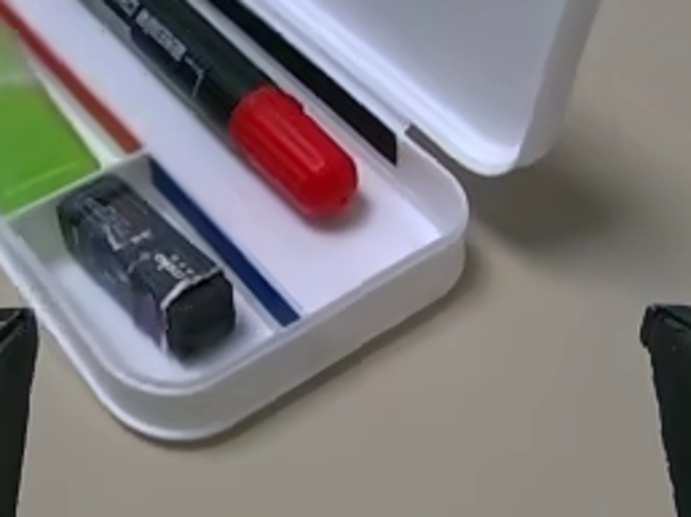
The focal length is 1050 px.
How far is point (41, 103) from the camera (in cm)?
25.0
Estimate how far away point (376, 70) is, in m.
0.247
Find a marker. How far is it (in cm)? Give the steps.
Location: (309, 167)
Opposite edges: (178, 93), (229, 41)
Apparent span = sqrt((229 - 178)**2 + (93 - 41)**2) = 73 px
True span ~ 1.7 cm
Depth = focal length * true span / apparent span = 1050 * 1.7 / 73 = 24.5 cm
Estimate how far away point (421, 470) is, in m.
0.193
